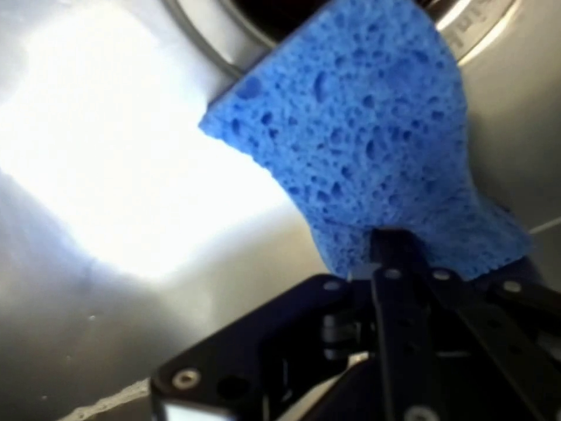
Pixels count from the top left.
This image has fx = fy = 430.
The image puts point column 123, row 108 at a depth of 14.9 cm.
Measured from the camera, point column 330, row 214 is 15.5 cm away.
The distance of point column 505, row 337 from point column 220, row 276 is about 12.9 cm.
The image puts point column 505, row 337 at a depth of 8.9 cm.
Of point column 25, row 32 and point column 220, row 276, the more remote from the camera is point column 220, row 276.
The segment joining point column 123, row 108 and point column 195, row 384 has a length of 10.0 cm.
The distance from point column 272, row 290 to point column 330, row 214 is 6.1 cm.
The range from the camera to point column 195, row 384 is 8.5 cm.
